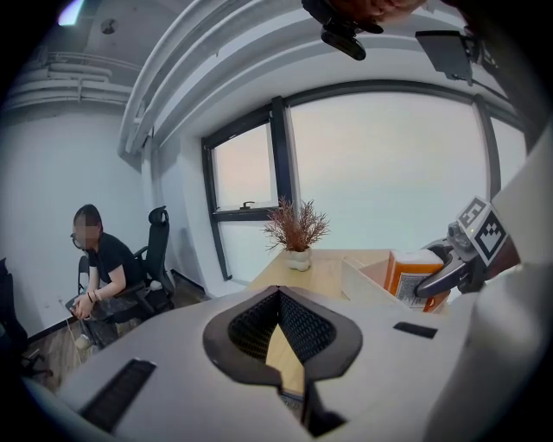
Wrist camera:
**Question:** Say how much deeper the point at (173, 203) sits than the point at (351, 184).
A) 179.3 centimetres
B) 45.6 centimetres
C) 113.6 centimetres
D) 72.0 centimetres
**Answer:** B

**Question:** Say how much deeper the point at (244, 244) sits than the point at (240, 157).
A) 22.5 centimetres
B) 10.0 centimetres
C) 15.0 centimetres
D) 33.9 centimetres
**Answer:** A

**Question:** Say how much deeper the point at (248, 231) sits than the point at (330, 190).
A) 38.3 centimetres
B) 23.2 centimetres
C) 63.1 centimetres
D) 14.1 centimetres
**Answer:** A

**Question:** Quick one: depth of the point at (289, 282)?
A) 140.2 centimetres
B) 249.8 centimetres
C) 78.7 centimetres
D) 44.2 centimetres
**Answer:** D

**Question:** how far is the point at (248, 231) from the point at (173, 203) in real life
A) 95.0 centimetres
B) 61.7 centimetres
**Answer:** A

**Question:** How far is the point at (240, 157) away from the point at (351, 184)?
A) 135.3 centimetres
B) 94.2 centimetres
C) 194.2 centimetres
**Answer:** B

**Question:** If you measured straight from the point at (330, 190) to the point at (244, 244) with a ruler, what would you get?
A) 182.7 centimetres
B) 96.1 centimetres
**Answer:** B

